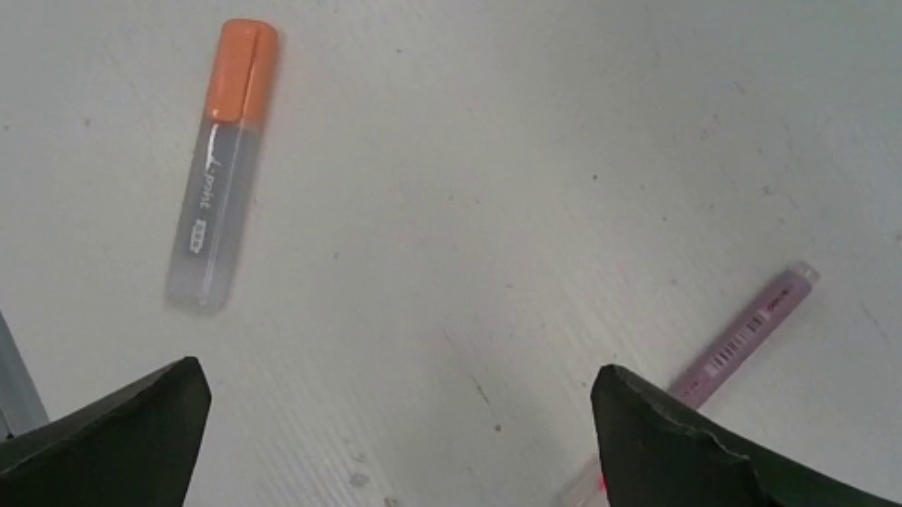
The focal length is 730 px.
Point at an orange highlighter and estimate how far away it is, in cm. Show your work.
Pixel: (223, 160)
Edge pixels: (192, 310), (257, 20)
Apparent size = √((257 - 192)² + (310 - 20)²) = 297 px
Actual size ≈ 11.7 cm
Depth = focal length × actual size / apparent size = 730 × 11.7 / 297 = 28.8 cm
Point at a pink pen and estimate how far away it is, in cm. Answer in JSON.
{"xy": [715, 374], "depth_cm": 24.9}
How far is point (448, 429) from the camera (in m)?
0.268
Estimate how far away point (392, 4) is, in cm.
29.4
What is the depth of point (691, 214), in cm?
26.7
